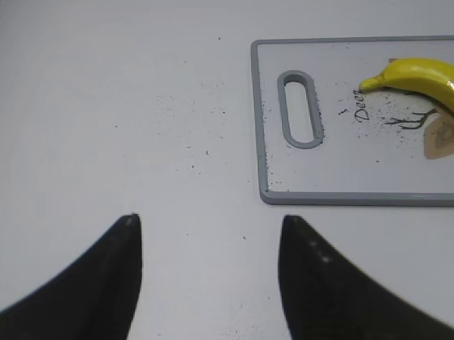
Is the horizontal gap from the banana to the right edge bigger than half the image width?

no

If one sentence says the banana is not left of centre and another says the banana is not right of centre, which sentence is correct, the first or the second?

the first

